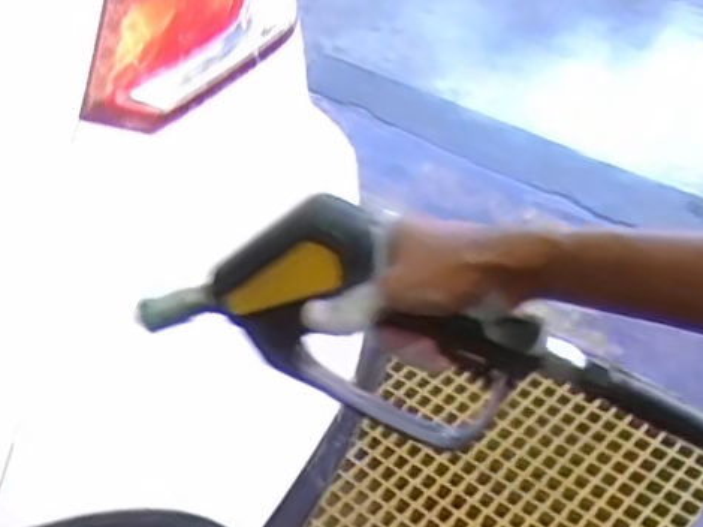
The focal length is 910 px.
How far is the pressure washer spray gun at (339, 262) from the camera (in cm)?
55.4
